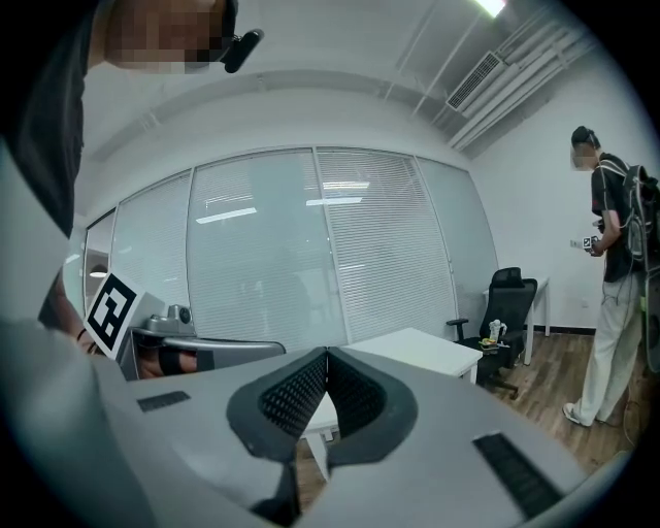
Input: Compared with the surface at (454,171), is the surface at (312,121) closer to the camera?
Output: yes
Input: Which has the larger distance to the camera, the surface at (329,141) or the surface at (285,293)? Answer in a sentence.
Output: Between the surface at (329,141) and the surface at (285,293), the greater distance from the camera belongs to the surface at (329,141).
Input: The surface at (301,192) — depth? Use a full sentence.
Output: The distance between the camera and the surface at (301,192) comes out to 1.11 m.
Input: Out of the surface at (227,252) and the surface at (321,121), which is closer in? Answer in a sentence.
Output: Comparing the surface at (227,252) and the surface at (321,121), the smaller distance from the camera belongs to the surface at (227,252).
Input: How much is the distance from the surface at (454,171) to the surface at (301,192)? Answer in a sentence.
Output: The actual distance between the surface at (454,171) and the surface at (301,192) is close to 2.01 m.
Input: Report the point-to-point distance between the surface at (312,121) and the surface at (285,293). Answer in a sentence.
Output: Measured in 3D, the distance from the surface at (312,121) to the surface at (285,293) is 1.69 m.
